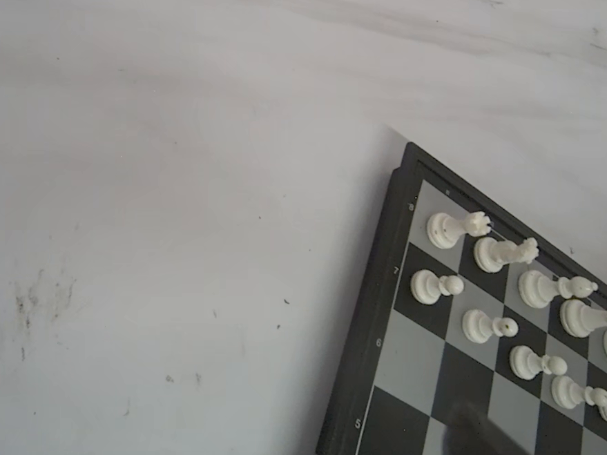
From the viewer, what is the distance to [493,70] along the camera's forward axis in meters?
0.361

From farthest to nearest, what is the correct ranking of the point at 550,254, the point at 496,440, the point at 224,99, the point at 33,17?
1. the point at 550,254
2. the point at 224,99
3. the point at 33,17
4. the point at 496,440

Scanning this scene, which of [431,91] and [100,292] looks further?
[431,91]

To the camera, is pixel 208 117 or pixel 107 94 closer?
pixel 107 94

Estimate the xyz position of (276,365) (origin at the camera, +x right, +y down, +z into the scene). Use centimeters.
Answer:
(-1.5, 6.0, 23.3)

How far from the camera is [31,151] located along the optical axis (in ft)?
0.597

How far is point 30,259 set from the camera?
0.178 m

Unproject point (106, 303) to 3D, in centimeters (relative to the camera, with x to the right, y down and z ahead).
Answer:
(-8.5, 3.0, 19.3)

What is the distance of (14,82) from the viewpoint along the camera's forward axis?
0.593 feet

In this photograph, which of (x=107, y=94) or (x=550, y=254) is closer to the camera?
(x=107, y=94)

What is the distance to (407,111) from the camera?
30.7 centimetres

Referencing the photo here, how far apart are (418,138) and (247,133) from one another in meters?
0.120

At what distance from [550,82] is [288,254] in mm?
278

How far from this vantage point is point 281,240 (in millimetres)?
244

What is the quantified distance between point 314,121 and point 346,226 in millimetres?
58

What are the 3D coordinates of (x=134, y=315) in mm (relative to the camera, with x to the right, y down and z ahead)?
(-75, 35, 199)

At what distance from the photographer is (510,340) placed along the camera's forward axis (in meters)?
0.290

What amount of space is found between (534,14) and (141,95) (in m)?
0.340

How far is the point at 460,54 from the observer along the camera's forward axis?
0.344m

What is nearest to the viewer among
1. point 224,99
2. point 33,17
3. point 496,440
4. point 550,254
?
point 496,440

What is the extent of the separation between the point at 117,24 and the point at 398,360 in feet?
0.678

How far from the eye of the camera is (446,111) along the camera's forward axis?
32.6 cm

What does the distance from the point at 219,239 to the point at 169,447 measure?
8.6cm
